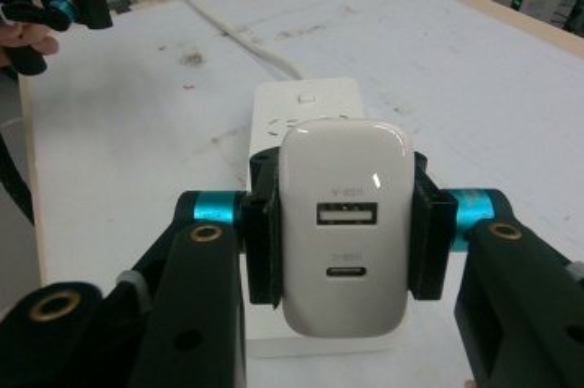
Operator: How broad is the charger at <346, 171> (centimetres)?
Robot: About 3.3 centimetres, judging by the image.
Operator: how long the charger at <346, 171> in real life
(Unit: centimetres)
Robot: Roughly 5.9 centimetres at its longest.
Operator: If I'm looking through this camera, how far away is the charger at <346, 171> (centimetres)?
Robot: The depth is 9.2 centimetres.
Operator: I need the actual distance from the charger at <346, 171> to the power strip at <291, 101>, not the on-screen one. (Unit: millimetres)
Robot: The distance is about 205 millimetres.
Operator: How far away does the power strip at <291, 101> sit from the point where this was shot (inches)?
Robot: Approximately 11.2 inches.
